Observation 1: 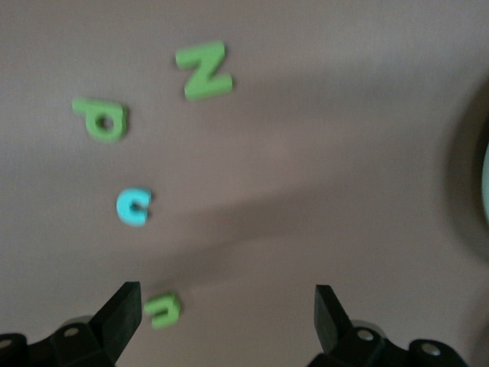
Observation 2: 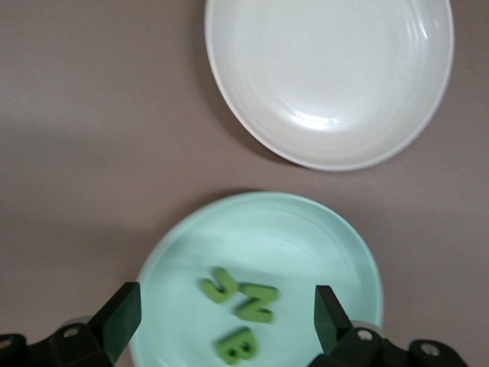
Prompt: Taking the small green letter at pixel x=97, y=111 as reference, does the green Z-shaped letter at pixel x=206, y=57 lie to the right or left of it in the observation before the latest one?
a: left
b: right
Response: b

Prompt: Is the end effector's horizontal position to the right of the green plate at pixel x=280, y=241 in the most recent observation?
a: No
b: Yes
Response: a

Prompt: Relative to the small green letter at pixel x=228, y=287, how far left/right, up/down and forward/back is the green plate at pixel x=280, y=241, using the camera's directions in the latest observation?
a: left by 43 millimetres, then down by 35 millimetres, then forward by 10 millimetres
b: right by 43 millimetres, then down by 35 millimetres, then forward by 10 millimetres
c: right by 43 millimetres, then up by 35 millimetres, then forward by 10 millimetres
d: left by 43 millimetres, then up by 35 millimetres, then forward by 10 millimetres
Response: c

